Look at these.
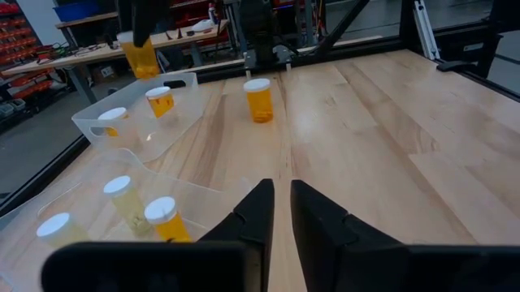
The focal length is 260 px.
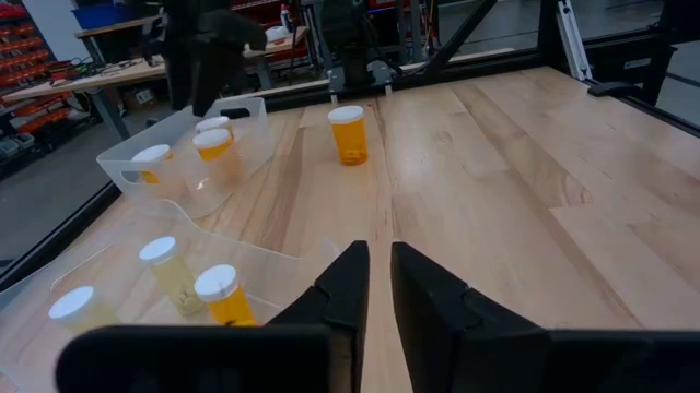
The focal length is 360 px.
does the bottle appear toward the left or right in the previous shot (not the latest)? Left
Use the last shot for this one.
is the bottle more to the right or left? Left
